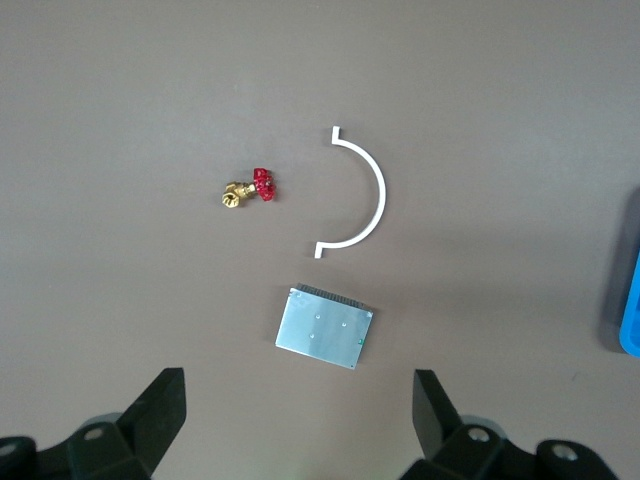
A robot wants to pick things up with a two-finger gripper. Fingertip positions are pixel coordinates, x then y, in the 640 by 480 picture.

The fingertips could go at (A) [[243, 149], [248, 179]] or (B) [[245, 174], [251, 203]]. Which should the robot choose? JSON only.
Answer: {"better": "B", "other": "misses"}

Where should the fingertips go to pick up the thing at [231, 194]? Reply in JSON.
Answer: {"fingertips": [[246, 174], [252, 203]]}

